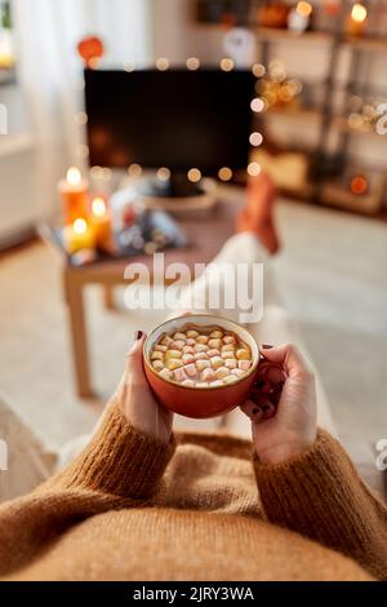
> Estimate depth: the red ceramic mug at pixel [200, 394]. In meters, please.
0.813
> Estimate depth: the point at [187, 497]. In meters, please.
0.927
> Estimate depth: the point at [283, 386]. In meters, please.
0.863
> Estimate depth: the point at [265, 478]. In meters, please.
0.859
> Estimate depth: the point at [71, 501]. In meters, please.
0.860
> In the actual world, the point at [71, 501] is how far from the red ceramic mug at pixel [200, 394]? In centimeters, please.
18.4
